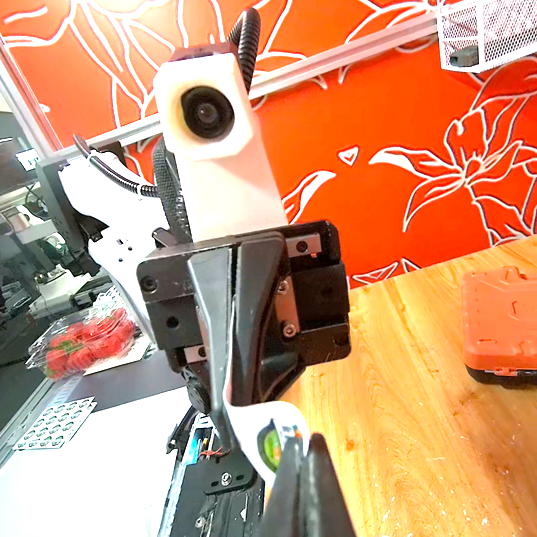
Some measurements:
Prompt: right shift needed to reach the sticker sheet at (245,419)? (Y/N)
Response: N

